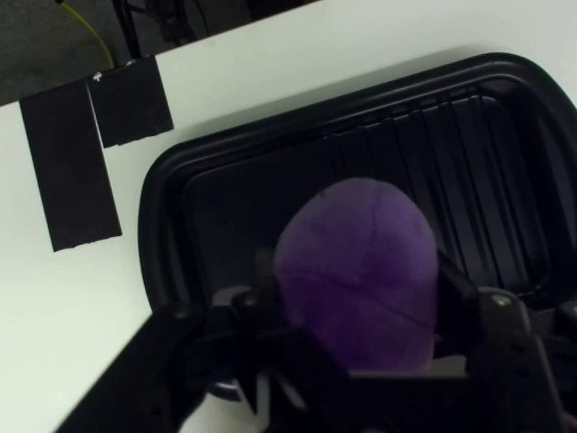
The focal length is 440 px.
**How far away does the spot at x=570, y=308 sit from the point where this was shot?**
About 4.8 in

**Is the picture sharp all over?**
No, the gripper and the thing close to the camera look blurry.

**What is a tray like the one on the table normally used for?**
Holding or serving food

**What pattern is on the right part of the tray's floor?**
Parallel raised ridges

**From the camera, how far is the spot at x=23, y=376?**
About 11.4 in

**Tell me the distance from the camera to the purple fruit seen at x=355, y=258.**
About 5.7 in

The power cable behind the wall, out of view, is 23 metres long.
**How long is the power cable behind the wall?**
The power cable behind the wall is 23 metres long.

